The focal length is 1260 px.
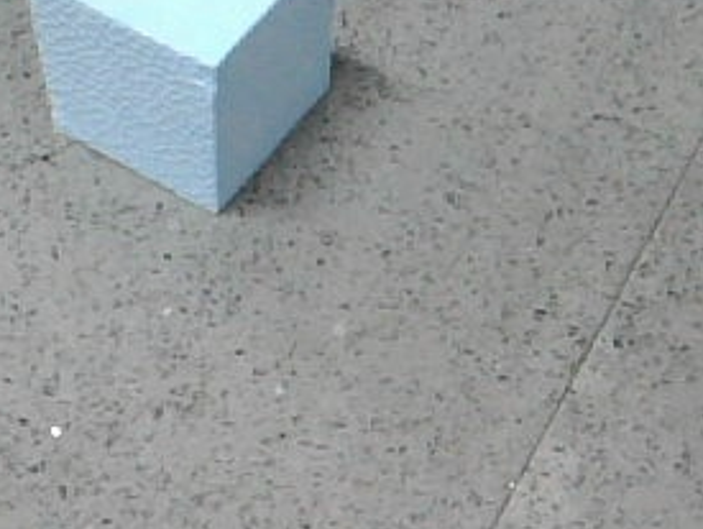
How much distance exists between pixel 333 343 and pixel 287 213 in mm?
46

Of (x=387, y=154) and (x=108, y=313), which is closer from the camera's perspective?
(x=108, y=313)

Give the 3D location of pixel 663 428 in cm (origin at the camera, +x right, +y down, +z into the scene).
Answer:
(8.2, 4.3, 33.2)

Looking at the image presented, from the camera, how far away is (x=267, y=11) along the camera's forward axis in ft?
1.082

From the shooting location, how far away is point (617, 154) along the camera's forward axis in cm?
38.7

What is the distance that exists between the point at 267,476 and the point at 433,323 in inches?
2.58

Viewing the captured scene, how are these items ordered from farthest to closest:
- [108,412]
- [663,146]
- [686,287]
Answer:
[663,146], [686,287], [108,412]

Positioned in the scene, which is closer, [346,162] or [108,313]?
[108,313]

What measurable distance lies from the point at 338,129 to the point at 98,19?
0.088 metres

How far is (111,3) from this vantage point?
1.071 feet

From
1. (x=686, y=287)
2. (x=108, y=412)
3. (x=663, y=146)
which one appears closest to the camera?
(x=108, y=412)

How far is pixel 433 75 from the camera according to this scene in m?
0.402

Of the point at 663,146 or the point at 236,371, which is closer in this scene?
the point at 236,371

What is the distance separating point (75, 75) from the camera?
1.154ft

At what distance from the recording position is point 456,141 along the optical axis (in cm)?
38.7

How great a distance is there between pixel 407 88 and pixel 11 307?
0.462 feet

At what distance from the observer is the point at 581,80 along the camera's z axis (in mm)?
405

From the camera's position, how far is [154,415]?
0.324 meters

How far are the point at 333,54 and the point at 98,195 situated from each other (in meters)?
0.091

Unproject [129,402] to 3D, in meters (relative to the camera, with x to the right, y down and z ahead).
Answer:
(-0.058, 0.036, 0.326)

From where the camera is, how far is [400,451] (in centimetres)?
32.2

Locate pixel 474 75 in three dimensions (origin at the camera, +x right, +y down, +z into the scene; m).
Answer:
(0.039, -0.059, 0.403)

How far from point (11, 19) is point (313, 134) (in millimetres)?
106
